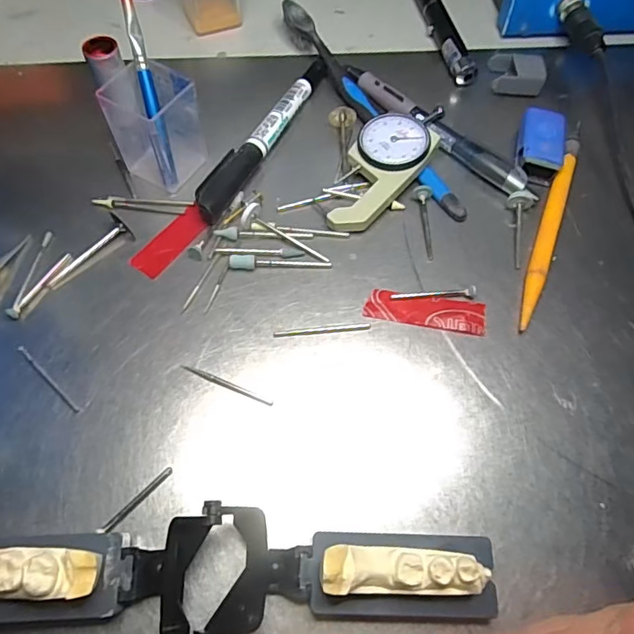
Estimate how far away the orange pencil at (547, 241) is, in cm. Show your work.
Edges: (570, 151), (520, 332)
Actual size across the view ≈ 9.5 cm
Size in the image = √((570 − 520)² + (332 − 151)²) = 188 px
Focal length ≈ 500 px
Distance = focal length × actual size / size in the image = 500 × 9.5 / 188 = 25.3 cm
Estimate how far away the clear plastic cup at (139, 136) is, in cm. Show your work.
Edges: (125, 65), (177, 192)
Actual size across the view ≈ 6.9 cm
Size in the image = √((177 − 125)² + (192 − 65)²) = 137 px
Distance = focal length × actual size / size in the image = 500 × 6.9 / 137 = 25.2 cm
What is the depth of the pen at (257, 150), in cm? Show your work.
Edges: (321, 60), (201, 215)
Actual size across the view ≈ 10.8 cm
Size in the image = √((321 − 201)² + (215 − 60)²) = 196 px
Distance = focal length × actual size / size in the image = 500 × 10.8 / 196 = 27.6 cm
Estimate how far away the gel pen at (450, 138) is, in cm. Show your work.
Edges: (349, 67), (538, 199)
Actual size across the view ≈ 12.9 cm
Size in the image = √((538 − 349)² + (199 − 67)²) = 231 px
Distance = focal length × actual size / size in the image = 500 × 12.9 / 231 = 27.9 cm
